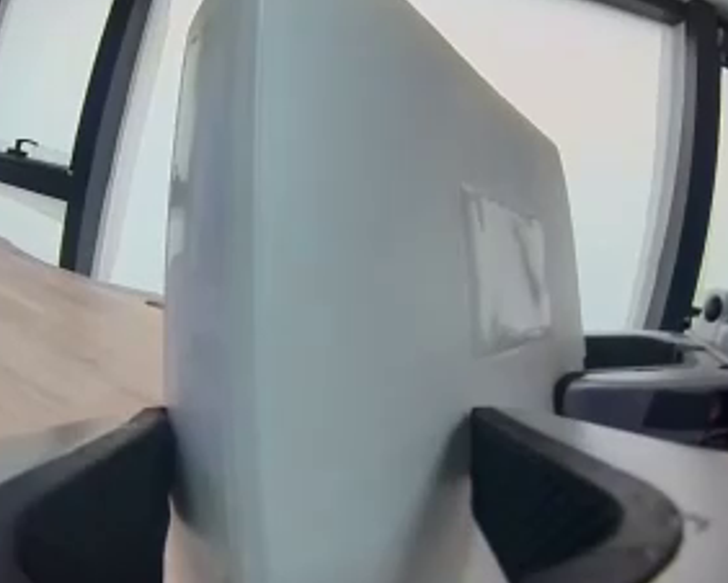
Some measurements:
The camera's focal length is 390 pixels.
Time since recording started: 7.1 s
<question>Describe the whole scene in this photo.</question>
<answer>A large, pale grey-blue object with a shiny patch on its side stands between two dark gripper fingers. Behind it are big windows with dark frames, with a wood-toned surface on the left and some dark equipment on the right.</answer>
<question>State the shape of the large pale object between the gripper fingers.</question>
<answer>It is roughly a rectangular box with rounded edges.</answer>
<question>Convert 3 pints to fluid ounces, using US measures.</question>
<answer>48 US fluid ounces</answer>
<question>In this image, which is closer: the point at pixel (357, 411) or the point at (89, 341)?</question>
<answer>The point at pixel (357, 411), I think.</answer>
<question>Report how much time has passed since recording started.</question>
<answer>7.1 seconds have passed since recording started.</answer>
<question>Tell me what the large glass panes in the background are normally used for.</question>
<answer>Windows are normally used to let in daylight and give a view outside.</answer>
